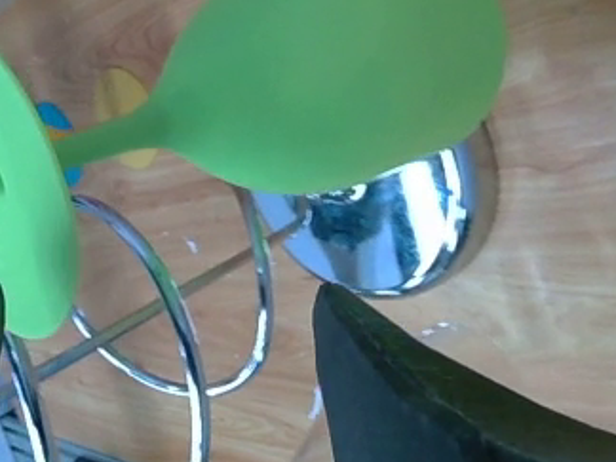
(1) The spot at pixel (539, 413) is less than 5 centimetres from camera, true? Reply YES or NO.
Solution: NO
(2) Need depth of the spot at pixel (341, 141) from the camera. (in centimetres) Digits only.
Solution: 21
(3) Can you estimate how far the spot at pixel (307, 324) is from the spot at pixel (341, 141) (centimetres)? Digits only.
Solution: 28
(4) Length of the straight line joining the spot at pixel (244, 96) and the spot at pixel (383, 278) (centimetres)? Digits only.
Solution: 22
